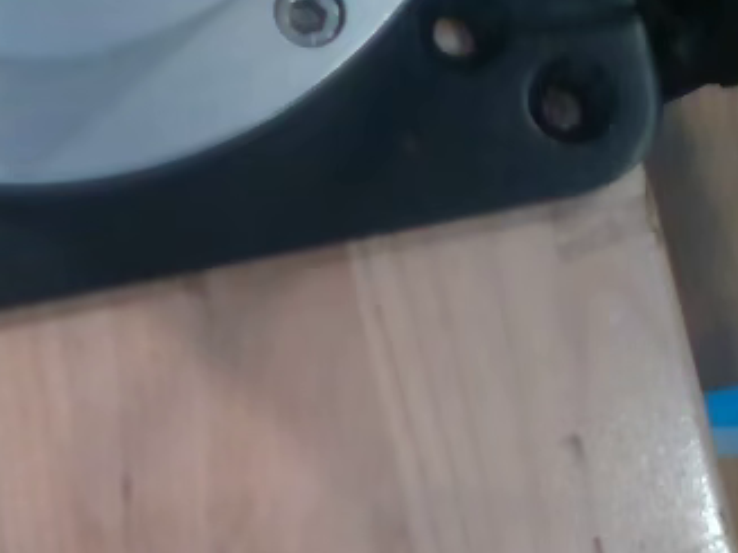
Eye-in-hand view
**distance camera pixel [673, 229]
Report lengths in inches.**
~42.3 in

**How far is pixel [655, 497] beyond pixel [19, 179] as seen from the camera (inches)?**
~1.4 in

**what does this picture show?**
a blurry close-up of a black part with holes in it and a silver piece with a bolt, resting over a light wooden surface with a bit of blue at the right edge.

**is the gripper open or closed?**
you can't tell, since no gripper fingers are clearly visible here.

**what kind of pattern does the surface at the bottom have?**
it has streaky wood grain with a few small dark marks.

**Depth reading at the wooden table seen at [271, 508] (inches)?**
~7.2 in

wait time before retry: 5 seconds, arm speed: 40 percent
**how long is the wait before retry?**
5 seconds

